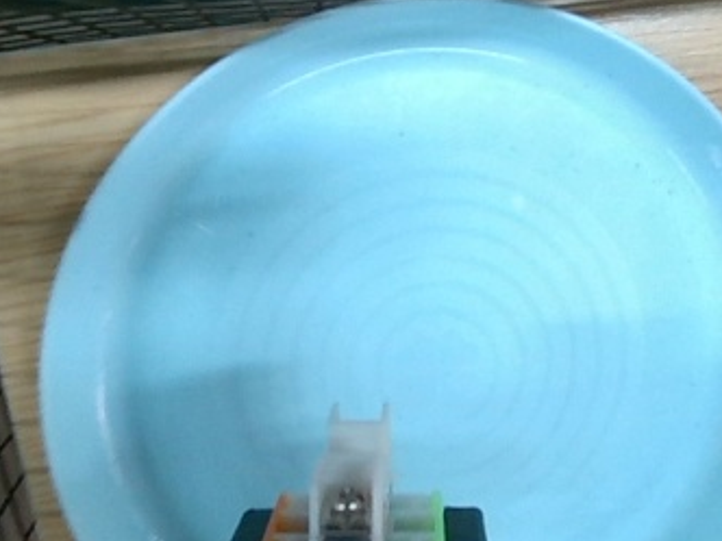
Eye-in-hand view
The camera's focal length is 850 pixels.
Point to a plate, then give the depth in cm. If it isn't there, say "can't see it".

(431, 274), 21 centimeters

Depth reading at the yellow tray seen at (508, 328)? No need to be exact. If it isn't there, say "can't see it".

can't see it

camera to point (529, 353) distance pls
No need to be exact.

~22 centimeters.

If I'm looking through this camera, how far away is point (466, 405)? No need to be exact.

~22 centimeters.

